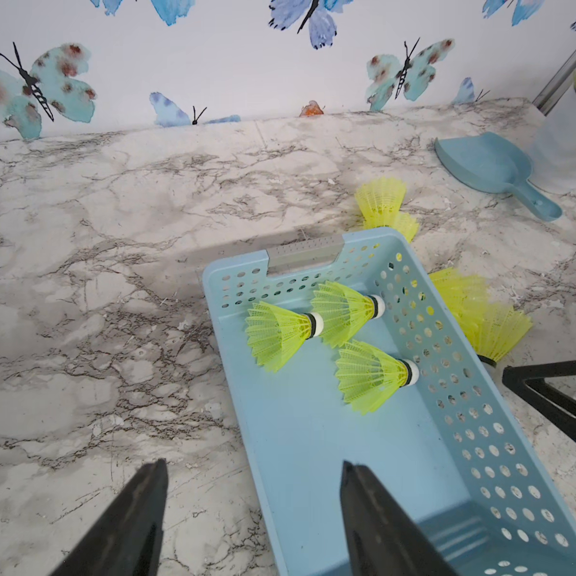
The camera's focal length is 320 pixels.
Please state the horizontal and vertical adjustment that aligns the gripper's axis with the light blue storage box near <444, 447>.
right: 189 mm and down: 181 mm
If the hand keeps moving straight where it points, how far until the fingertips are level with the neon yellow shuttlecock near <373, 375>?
186 mm
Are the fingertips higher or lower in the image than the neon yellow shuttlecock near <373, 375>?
lower
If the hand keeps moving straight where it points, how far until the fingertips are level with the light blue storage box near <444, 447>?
157 mm
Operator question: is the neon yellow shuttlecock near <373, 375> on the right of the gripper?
yep
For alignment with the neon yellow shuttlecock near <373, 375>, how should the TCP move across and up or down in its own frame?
right: 119 mm and down: 121 mm
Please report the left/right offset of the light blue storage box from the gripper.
right: 189 mm
